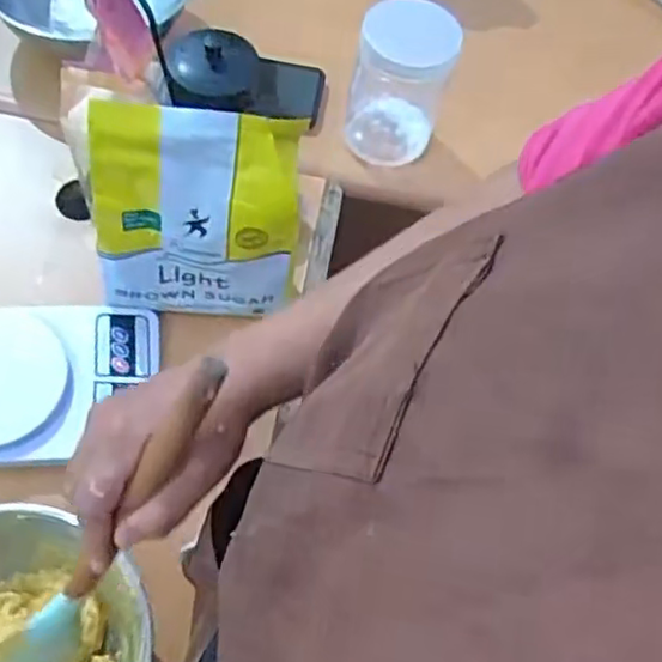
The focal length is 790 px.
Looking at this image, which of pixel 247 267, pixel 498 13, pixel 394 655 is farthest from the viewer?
pixel 498 13

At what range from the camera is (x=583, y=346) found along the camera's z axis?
8.62 inches

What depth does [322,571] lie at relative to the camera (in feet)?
0.827

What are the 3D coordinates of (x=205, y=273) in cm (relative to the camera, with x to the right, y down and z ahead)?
(-10.4, -4.7, 65.2)

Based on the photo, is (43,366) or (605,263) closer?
(605,263)

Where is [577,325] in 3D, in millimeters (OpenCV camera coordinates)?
(66, -1, 223)

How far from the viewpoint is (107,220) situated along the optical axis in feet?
1.957

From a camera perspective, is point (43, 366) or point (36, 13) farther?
point (36, 13)

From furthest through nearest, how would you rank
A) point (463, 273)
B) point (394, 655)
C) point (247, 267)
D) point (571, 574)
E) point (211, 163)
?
1. point (247, 267)
2. point (211, 163)
3. point (463, 273)
4. point (394, 655)
5. point (571, 574)

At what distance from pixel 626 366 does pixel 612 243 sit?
38mm

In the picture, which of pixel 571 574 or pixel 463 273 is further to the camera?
pixel 463 273

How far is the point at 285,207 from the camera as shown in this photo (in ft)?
1.966

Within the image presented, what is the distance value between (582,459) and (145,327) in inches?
20.64

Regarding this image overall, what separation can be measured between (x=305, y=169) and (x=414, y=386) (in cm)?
58.4

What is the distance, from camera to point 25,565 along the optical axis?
1.827 feet

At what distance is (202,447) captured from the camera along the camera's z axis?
40.7 cm

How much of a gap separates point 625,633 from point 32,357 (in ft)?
1.752

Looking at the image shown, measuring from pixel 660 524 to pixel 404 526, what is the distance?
0.227 feet

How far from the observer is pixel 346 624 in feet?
0.768

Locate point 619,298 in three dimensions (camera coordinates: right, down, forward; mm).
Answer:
(76, -8, 219)

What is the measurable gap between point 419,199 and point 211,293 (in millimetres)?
258

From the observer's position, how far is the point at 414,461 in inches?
9.20

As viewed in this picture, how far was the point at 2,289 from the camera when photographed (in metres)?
0.694
